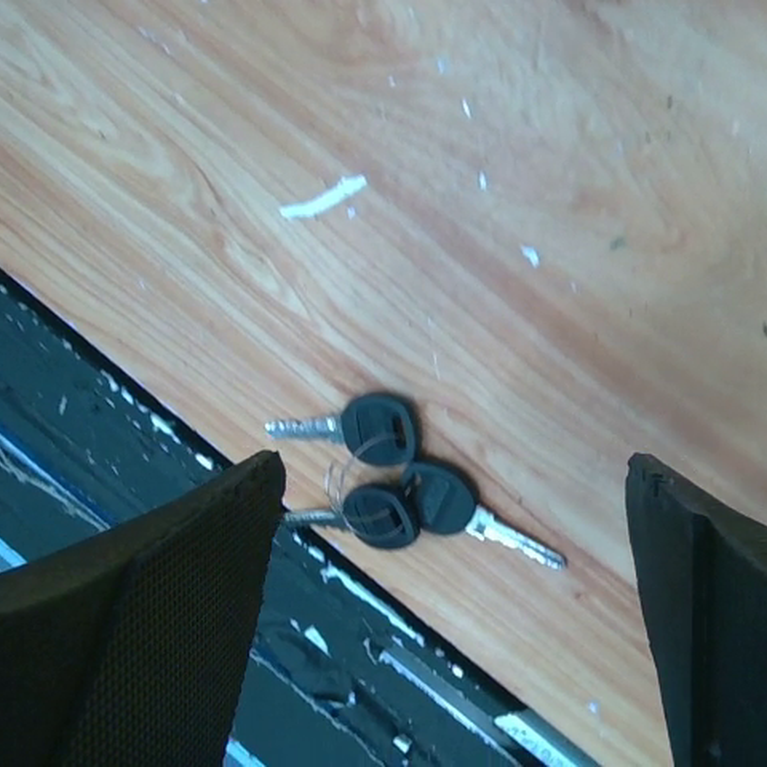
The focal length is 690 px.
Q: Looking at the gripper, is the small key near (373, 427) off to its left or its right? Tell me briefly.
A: The small key near (373, 427)? left.
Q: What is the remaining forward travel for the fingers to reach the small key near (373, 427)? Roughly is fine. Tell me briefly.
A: I'd say 6 centimeters.
